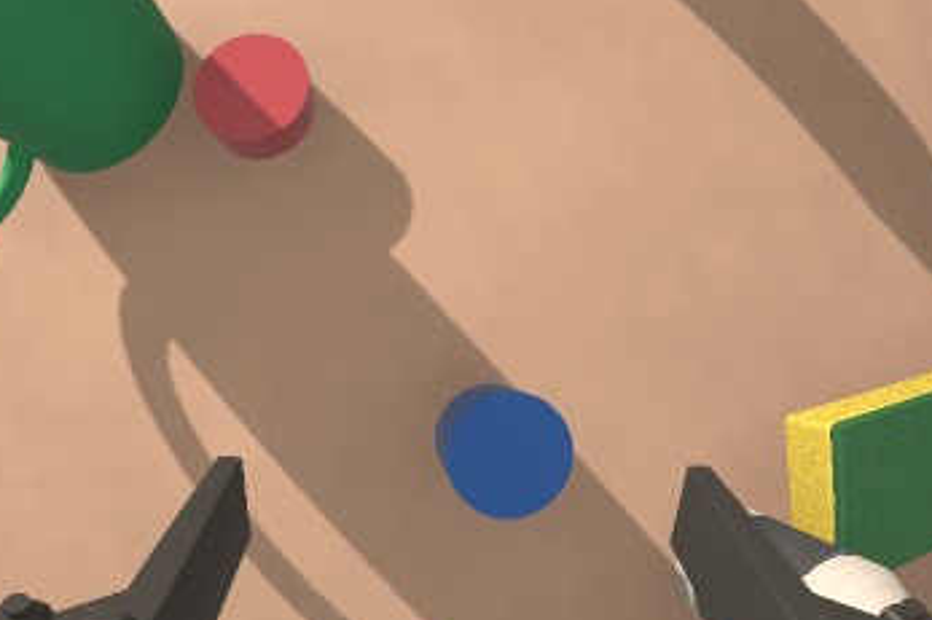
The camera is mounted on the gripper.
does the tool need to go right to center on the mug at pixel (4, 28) Nope.
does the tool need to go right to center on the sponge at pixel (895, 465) Yep.
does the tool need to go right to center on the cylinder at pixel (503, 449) Yep.
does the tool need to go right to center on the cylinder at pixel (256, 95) Nope.
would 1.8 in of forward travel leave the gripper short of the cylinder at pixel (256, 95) Yep.
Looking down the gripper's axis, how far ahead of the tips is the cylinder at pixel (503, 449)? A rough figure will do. 4 cm.
